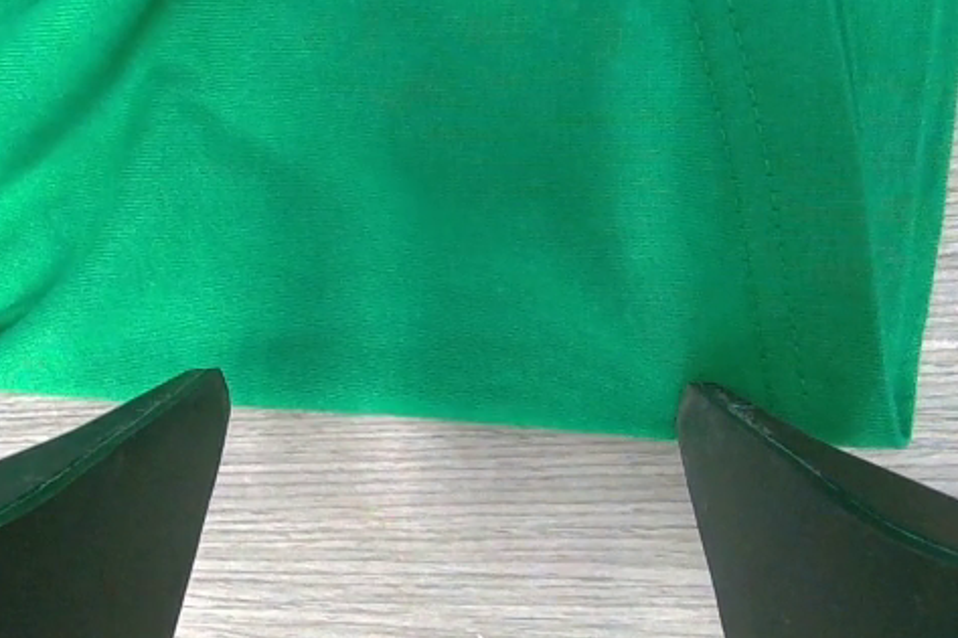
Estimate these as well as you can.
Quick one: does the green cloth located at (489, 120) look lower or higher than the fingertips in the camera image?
higher
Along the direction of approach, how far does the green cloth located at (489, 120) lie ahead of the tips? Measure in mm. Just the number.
36
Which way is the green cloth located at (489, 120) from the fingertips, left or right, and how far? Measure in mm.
7 right
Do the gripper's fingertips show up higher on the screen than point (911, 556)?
yes
